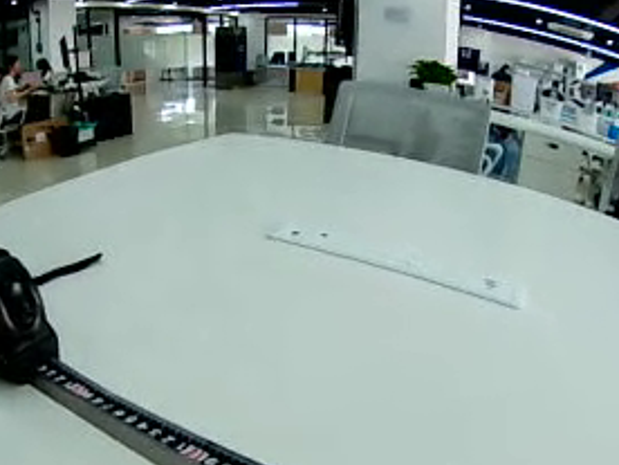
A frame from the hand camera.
Which one is less deep in the scene, the spot at (604, 272) or the spot at (308, 124)?
Answer:
the spot at (604, 272)
Which one is less deep in the scene, the spot at (191, 19) or the strip seen at (395, 263)?
Answer:
the strip seen at (395, 263)
Which one is less deep in the scene, the spot at (532, 61) or the spot at (315, 245)?
Answer:
the spot at (315, 245)
Which one is less deep in the scene, the spot at (3, 194) or the spot at (265, 180)?
Answer:
the spot at (265, 180)
Between the strip seen at (395, 263) and the spot at (3, 194), what's the distance?
Answer:
3.75 meters
